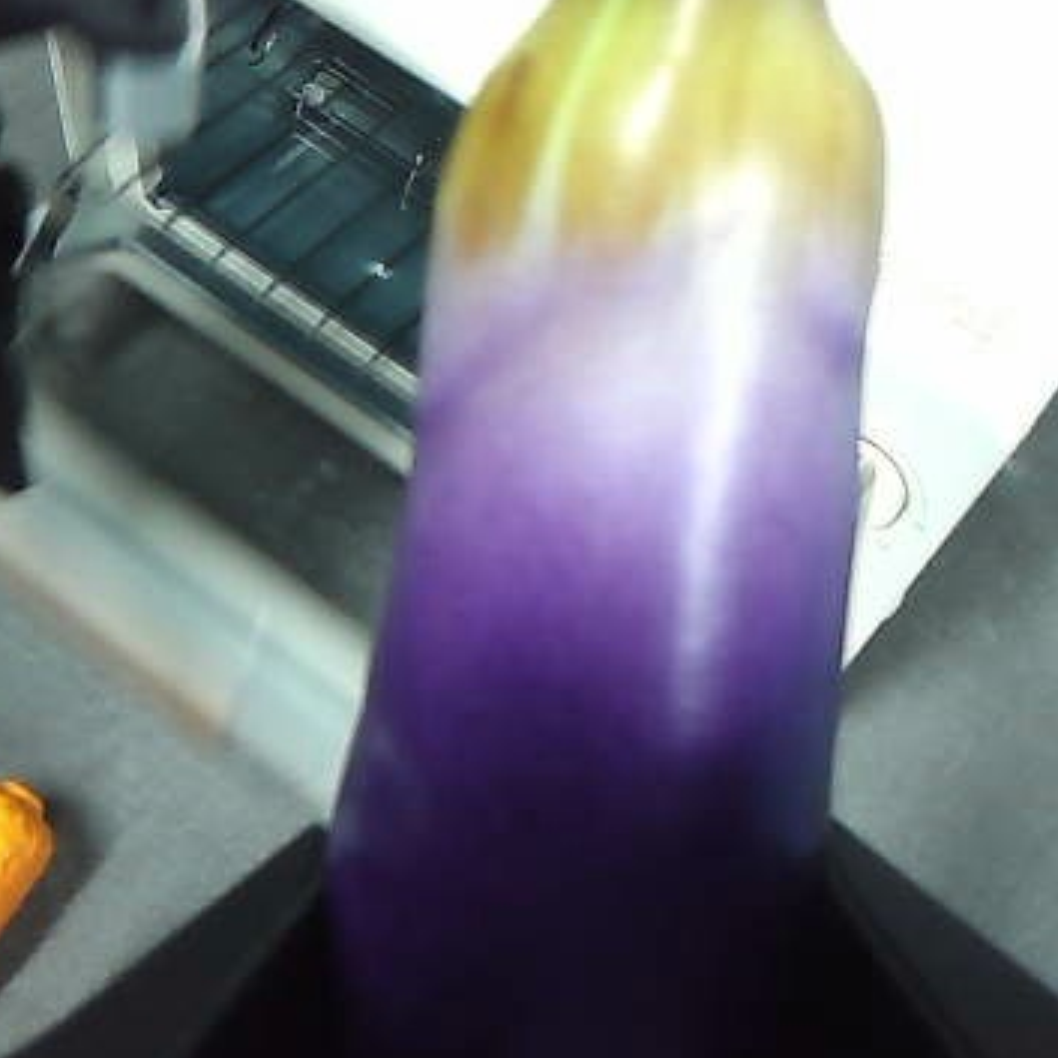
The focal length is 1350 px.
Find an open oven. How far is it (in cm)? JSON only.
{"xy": [295, 169], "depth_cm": 58.1}
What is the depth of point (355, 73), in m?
0.604
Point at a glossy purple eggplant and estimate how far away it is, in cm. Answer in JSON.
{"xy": [630, 696], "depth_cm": 9.0}
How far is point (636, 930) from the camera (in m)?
0.089
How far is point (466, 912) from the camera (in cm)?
9.1
